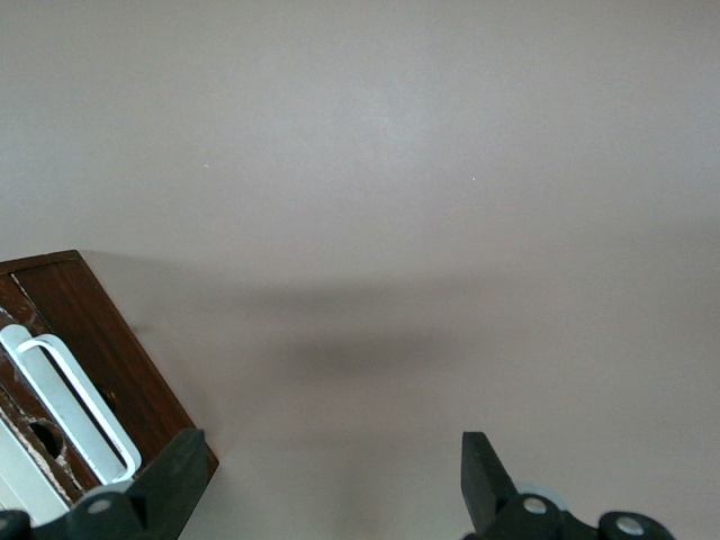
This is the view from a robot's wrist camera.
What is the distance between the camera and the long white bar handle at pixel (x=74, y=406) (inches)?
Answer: 17.1 in.
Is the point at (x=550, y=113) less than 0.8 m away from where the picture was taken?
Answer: Yep.
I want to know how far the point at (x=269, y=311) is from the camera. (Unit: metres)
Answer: 0.581 m.
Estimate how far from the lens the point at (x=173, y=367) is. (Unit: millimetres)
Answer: 602 mm.
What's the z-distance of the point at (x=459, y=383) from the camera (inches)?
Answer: 23.8 in.
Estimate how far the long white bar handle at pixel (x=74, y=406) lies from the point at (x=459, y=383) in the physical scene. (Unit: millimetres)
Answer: 456 mm.
